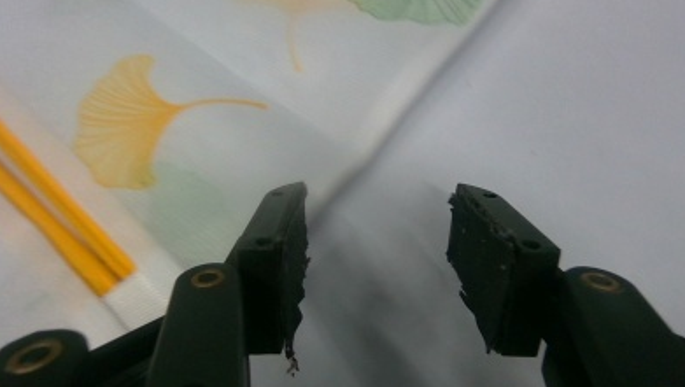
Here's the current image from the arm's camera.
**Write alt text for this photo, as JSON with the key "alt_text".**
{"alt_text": "Two dark gripper fingers with ragged inner edges above a white surface, beside pale fabric printed with leaves."}

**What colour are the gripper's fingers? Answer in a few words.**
Black or very dark

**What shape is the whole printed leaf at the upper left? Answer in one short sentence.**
It is fan-shaped with a long, thin stem.

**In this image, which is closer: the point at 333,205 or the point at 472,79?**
the point at 333,205

